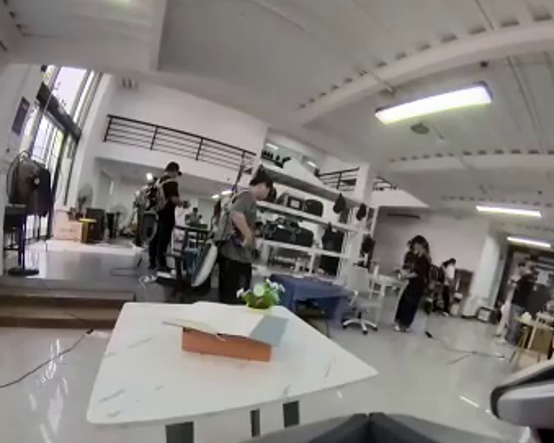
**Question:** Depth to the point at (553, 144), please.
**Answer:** 1.77 m

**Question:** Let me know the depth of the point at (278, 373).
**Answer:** 0.56 m

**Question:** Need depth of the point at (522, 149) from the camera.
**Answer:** 2.20 m

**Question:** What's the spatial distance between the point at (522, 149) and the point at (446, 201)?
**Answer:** 2.52 m

